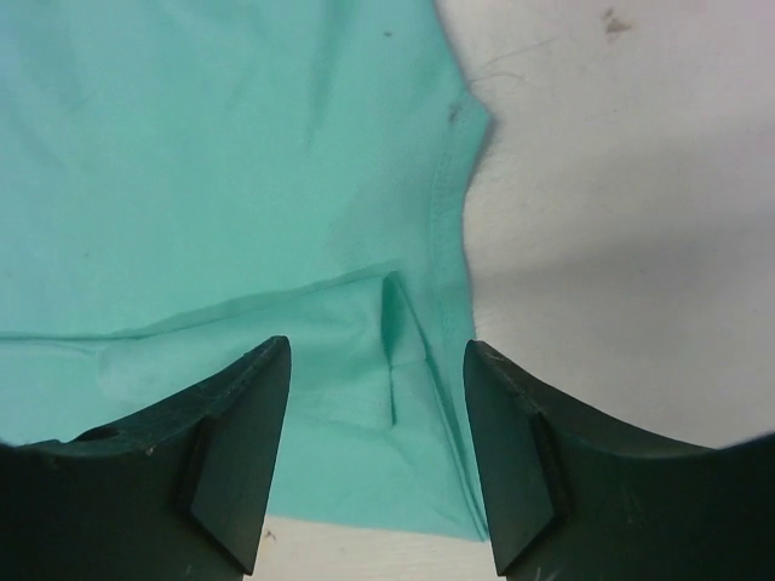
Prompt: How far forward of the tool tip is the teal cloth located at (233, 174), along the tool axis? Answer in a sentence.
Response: The teal cloth located at (233, 174) lies ahead of the gripper tips, along the gripper axis, by 11.4 centimeters.

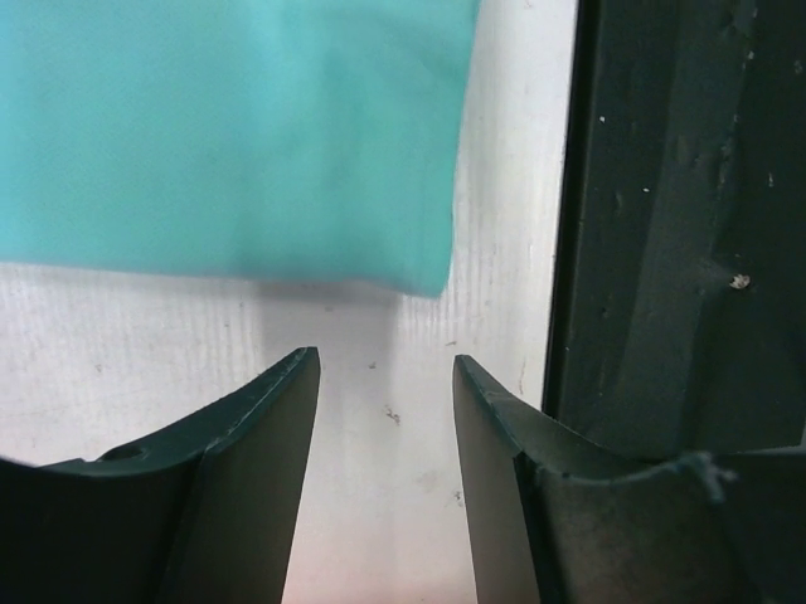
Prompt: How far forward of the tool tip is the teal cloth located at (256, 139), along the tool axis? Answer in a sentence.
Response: The teal cloth located at (256, 139) lies ahead of the gripper tips, along the gripper axis, by 6.8 centimeters.

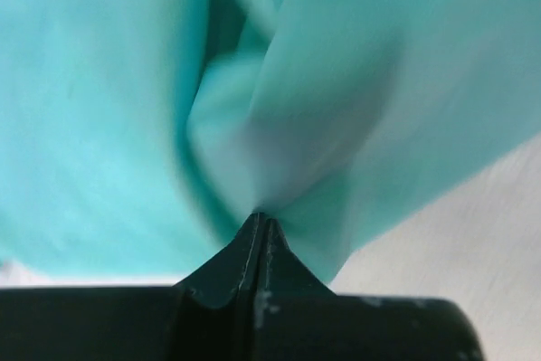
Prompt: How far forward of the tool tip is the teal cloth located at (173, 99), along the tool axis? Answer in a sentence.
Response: The teal cloth located at (173, 99) lies ahead of the gripper tips, along the gripper axis, by 5.2 centimeters.

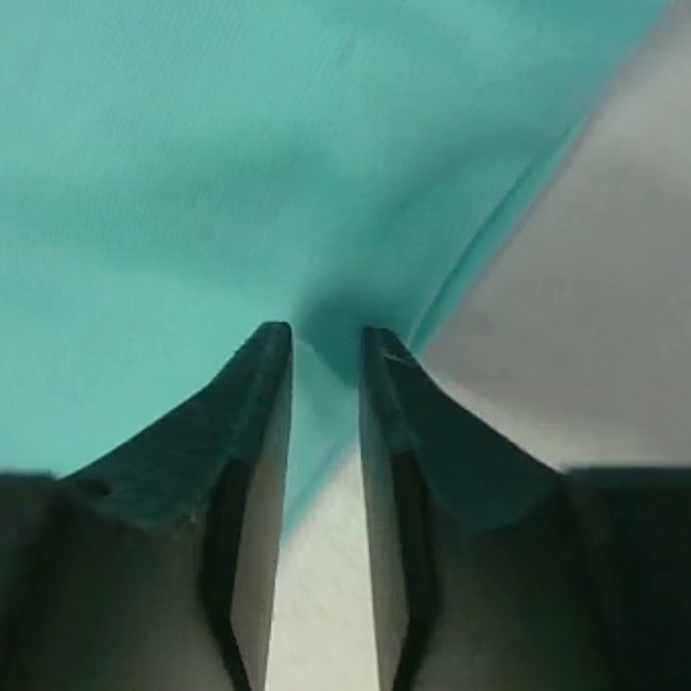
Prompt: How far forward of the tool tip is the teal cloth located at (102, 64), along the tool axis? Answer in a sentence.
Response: The teal cloth located at (102, 64) lies ahead of the gripper tips, along the gripper axis, by 4.0 centimeters.

